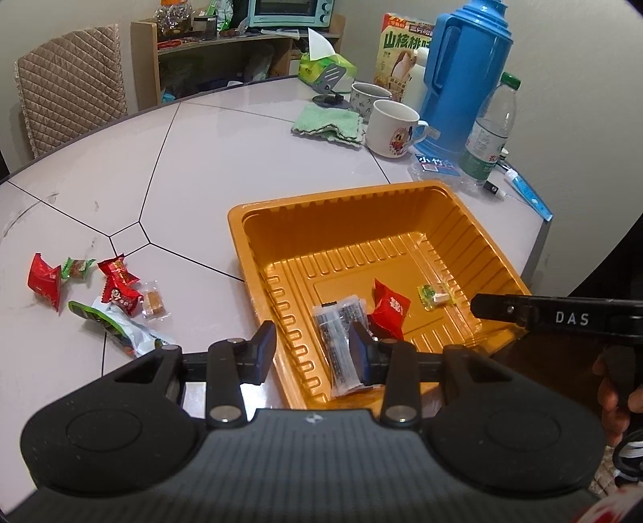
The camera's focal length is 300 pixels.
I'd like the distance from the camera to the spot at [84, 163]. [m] 0.395 meters
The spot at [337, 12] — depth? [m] 1.094 meters
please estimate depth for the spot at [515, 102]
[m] 0.345 meters
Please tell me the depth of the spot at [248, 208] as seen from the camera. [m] 0.276 meters
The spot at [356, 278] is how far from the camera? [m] 0.325 meters
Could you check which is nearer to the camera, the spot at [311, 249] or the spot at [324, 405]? the spot at [324, 405]
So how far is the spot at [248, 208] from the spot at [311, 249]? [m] 0.089 meters
